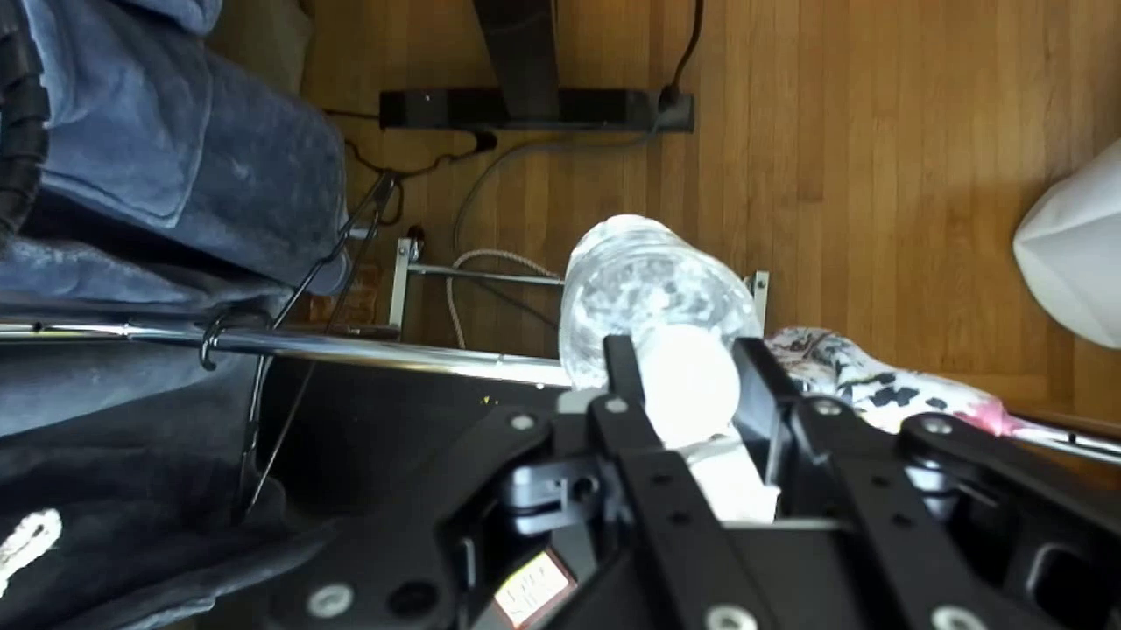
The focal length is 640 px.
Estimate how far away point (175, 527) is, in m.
0.659
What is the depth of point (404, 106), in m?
1.227
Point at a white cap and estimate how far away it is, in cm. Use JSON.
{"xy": [687, 368], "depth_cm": 16.7}
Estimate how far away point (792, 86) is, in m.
1.411
